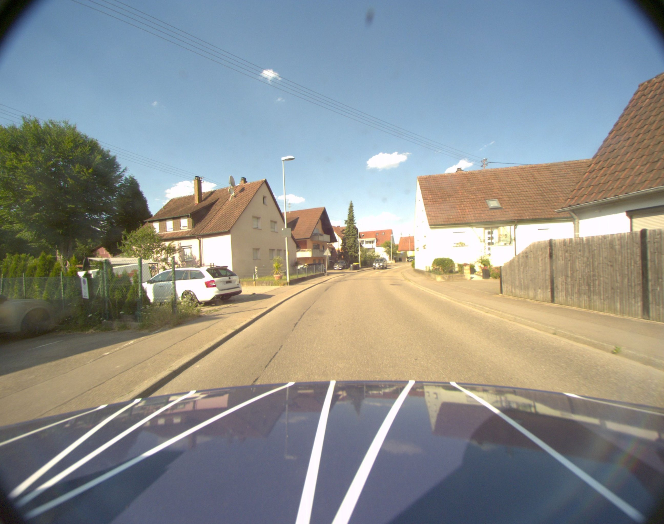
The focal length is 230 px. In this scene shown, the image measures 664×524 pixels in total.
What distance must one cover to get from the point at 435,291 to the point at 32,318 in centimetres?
1551

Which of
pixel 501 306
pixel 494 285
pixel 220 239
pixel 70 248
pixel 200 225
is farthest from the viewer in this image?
pixel 70 248

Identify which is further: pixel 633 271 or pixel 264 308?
pixel 264 308

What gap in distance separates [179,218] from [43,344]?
55.8ft

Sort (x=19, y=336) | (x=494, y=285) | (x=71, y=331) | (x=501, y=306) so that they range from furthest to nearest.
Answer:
1. (x=494, y=285)
2. (x=501, y=306)
3. (x=71, y=331)
4. (x=19, y=336)

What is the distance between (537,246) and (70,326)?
2652cm

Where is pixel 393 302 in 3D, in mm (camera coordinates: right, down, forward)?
(2684, 1680, 10403)

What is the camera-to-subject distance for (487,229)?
59.5 ft

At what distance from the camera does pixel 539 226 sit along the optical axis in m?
18.2

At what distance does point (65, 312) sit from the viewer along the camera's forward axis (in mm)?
7171

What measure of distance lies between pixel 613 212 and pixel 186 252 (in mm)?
24798

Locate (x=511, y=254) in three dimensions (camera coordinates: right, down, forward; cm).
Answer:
(1334, -74, 1745)

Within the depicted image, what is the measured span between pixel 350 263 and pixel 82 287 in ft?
149

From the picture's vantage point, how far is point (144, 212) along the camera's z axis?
33.7 metres

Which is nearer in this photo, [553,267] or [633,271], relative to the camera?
[633,271]

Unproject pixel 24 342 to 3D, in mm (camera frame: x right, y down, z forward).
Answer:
(-7913, 2004, 5979)

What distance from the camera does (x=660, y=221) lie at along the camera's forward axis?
17.9ft

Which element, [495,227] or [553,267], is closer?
[553,267]

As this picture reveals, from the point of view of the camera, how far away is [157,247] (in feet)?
58.8

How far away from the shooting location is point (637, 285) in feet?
15.7

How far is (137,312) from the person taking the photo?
5936mm

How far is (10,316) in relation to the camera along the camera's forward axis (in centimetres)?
571

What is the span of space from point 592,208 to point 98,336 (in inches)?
552
